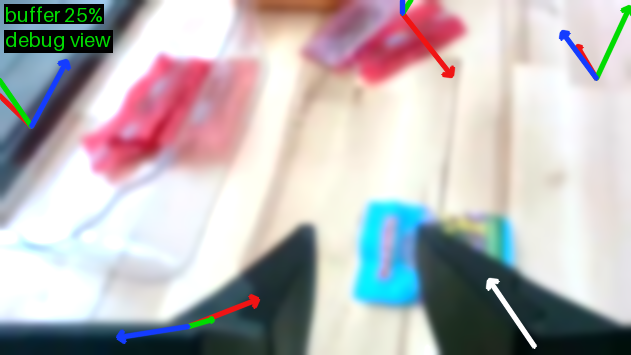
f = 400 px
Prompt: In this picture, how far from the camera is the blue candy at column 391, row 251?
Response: 0.258 m

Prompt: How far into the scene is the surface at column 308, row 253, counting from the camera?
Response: 0.087 m

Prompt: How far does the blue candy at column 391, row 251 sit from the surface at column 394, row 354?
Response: 0.062 m

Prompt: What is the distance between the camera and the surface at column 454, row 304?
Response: 0.079 m

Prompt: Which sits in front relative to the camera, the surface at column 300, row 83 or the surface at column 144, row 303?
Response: the surface at column 144, row 303

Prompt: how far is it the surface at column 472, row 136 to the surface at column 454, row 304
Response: 0.249 m

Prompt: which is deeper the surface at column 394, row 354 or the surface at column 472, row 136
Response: the surface at column 472, row 136

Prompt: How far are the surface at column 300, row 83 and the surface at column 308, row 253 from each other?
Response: 0.291 m

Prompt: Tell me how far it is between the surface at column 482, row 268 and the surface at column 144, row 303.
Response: 0.261 m

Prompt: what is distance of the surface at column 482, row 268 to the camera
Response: 0.076 m

